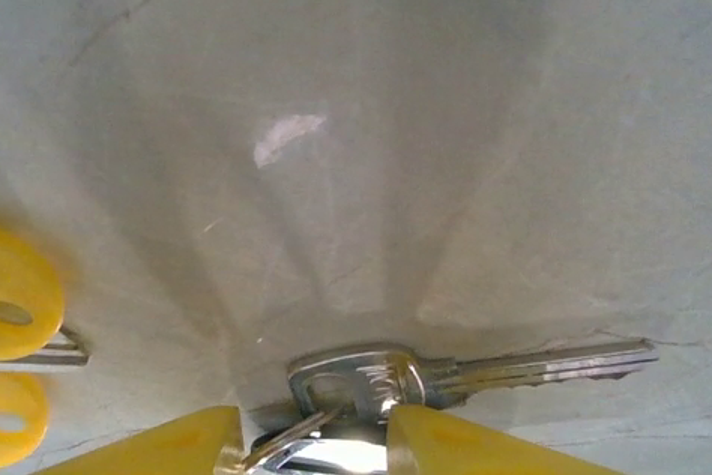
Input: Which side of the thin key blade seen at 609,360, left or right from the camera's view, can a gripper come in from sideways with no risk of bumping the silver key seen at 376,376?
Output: Right.
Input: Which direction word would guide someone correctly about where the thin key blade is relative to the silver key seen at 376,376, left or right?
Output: Right.
